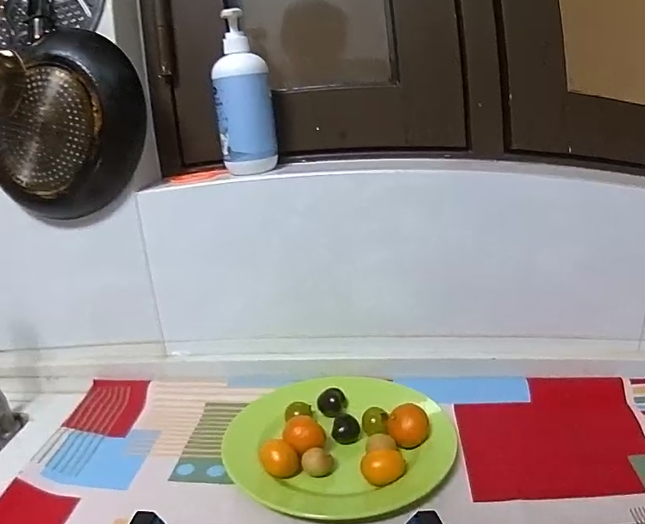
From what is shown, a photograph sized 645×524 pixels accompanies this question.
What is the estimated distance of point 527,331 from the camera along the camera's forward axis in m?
0.524

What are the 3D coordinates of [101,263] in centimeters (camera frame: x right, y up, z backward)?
(-26.1, 0.8, -55.0)

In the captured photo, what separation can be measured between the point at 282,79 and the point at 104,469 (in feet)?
1.547

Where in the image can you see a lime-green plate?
(334, 505)

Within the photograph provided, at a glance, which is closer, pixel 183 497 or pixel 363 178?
pixel 183 497

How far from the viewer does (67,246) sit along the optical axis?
54.7 centimetres

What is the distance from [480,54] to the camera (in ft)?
1.676

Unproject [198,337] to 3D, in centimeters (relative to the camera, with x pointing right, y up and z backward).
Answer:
(-14.6, -8.7, -56.6)

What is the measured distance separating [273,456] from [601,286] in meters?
0.402

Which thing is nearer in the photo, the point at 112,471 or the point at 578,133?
the point at 112,471

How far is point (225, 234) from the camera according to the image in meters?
0.528

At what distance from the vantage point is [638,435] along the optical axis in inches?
16.67

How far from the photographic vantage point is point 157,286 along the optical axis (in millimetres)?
552

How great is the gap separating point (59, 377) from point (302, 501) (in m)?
0.412

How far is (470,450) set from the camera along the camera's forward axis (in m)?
0.426

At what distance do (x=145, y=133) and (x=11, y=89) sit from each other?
0.535 ft

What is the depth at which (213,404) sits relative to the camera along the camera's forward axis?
52.7 cm

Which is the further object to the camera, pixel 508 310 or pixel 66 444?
pixel 508 310
